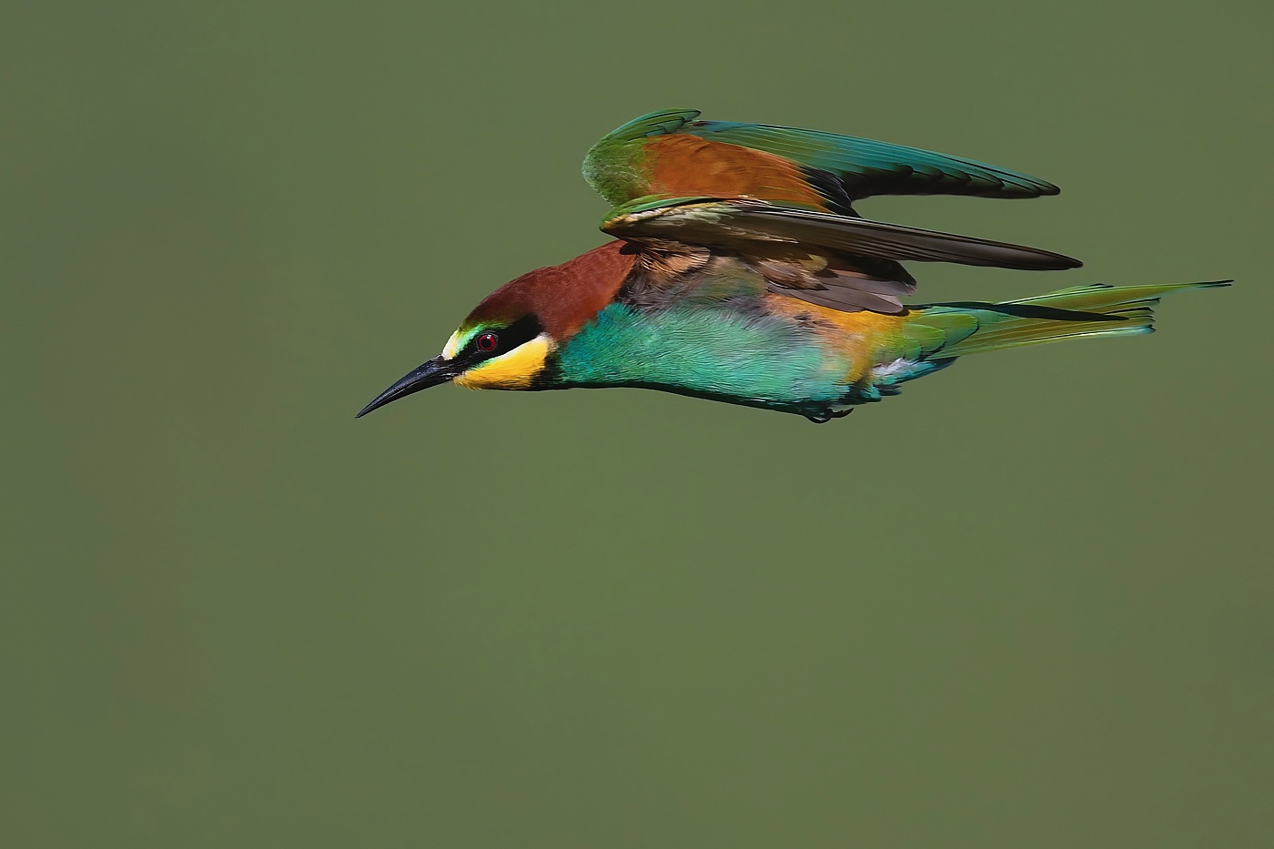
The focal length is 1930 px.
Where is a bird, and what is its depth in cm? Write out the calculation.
Location: (764, 276)
Endpoints: (363, 409), (1229, 282)
Span in the image = √((1229 − 363)² + (409 − 282)²) = 875 px
True span ≈ 27.0 cm
Distance from the camera = focal length × true span / span in the image = 1930 × 27.0 / 875 = 59.6 cm
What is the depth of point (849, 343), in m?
0.597
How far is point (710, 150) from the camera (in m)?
0.634
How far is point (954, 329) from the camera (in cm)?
60.5
